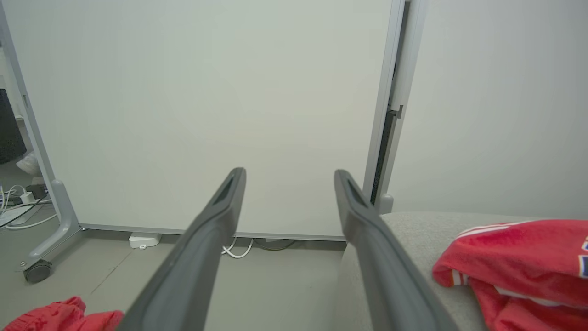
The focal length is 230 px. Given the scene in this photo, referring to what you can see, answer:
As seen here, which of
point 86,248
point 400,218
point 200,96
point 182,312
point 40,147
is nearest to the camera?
point 182,312

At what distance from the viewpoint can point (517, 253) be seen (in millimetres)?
183

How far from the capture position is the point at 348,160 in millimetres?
637

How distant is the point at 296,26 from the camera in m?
0.513

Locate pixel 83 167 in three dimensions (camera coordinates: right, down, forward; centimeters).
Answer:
(-64.0, 0.8, 67.1)

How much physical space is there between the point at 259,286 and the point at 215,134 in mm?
453

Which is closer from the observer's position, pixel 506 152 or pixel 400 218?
pixel 400 218

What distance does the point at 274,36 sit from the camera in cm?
52.1

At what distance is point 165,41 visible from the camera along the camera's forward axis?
532 millimetres

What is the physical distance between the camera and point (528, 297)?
18.0 cm

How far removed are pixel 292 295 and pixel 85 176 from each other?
73.0 centimetres

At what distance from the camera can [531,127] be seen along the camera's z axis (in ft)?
1.876

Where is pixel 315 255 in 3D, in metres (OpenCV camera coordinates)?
(0.080, 0.310, 0.764)

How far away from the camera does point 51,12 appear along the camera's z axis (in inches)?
20.04

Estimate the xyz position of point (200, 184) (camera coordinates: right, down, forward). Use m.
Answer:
(-0.277, 0.059, 0.680)

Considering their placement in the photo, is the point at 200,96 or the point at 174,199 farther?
the point at 174,199

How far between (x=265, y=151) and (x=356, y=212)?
562mm

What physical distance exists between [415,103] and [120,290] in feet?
3.115

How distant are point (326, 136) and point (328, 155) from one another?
0.182 ft

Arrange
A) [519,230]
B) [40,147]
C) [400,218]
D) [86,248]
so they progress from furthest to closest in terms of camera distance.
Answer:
[86,248] → [40,147] → [400,218] → [519,230]

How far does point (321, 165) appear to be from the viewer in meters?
0.646

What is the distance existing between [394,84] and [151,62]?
0.612m

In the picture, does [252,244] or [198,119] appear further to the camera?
[252,244]
